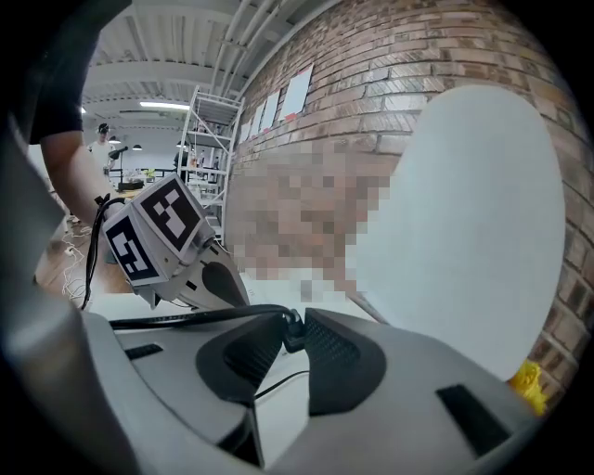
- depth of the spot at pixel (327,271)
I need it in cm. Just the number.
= 43.0
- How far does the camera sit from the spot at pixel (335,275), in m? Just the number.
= 0.404
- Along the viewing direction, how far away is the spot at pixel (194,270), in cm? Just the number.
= 13.3
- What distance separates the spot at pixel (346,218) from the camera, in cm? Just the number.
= 37.2
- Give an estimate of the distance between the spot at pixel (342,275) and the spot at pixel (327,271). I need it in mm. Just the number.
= 56
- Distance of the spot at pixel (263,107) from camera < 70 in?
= Yes
